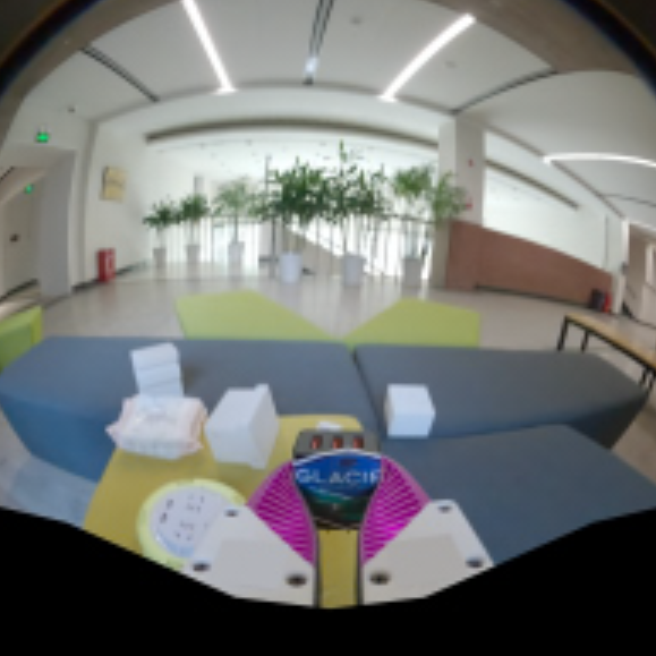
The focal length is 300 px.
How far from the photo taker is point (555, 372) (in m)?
0.802

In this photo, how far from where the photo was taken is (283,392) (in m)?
0.659

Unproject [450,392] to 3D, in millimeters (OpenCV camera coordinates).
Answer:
(300, 156, 675)

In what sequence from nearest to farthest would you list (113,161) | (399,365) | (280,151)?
(399,365)
(113,161)
(280,151)

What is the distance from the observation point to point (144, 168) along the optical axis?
15.413 feet

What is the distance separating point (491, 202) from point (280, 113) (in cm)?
485.5

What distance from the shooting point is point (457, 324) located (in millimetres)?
1287

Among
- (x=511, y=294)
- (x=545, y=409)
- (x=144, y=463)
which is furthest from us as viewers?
(x=511, y=294)

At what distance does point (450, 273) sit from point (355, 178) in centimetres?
218.6

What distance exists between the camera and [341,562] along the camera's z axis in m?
0.243

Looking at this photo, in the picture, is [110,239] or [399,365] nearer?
[399,365]

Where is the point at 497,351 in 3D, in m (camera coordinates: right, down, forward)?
(0.614, 0.081, 0.949)

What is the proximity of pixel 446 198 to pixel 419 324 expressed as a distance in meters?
3.575

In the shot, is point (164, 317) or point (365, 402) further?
point (164, 317)

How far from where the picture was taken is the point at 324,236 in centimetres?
477.8

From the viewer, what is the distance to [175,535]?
20.4 centimetres

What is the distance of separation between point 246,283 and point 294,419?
12.186 feet

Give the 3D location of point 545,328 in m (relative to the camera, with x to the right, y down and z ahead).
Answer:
(2.841, -0.031, 3.116)

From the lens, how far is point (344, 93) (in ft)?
11.685

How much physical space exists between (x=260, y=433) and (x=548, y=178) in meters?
7.462

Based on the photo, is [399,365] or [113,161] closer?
[399,365]

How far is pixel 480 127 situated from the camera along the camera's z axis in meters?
3.644

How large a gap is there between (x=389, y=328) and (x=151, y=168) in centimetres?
666.7
